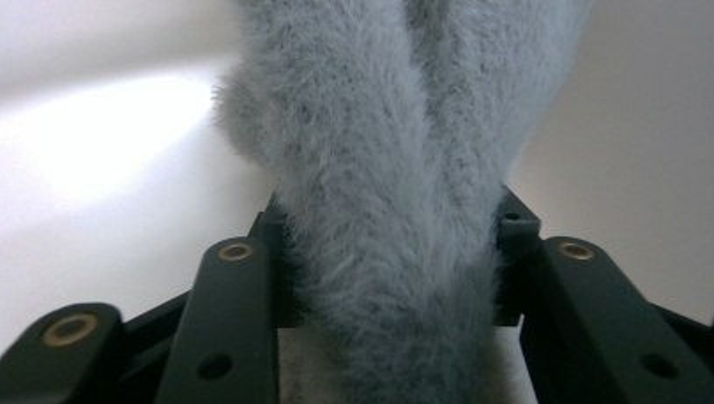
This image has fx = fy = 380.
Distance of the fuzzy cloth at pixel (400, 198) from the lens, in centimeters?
About 7.4 centimeters from the camera.
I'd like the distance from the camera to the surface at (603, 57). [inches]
Looks like 8.9 inches.
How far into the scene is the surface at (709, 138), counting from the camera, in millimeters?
Somewhere near 245 millimeters.
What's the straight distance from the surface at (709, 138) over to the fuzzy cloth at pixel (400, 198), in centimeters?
Estimated: 28.2 centimeters.
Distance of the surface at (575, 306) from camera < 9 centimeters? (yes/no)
yes
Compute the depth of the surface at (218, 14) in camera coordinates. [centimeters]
Looks like 16.6 centimeters.
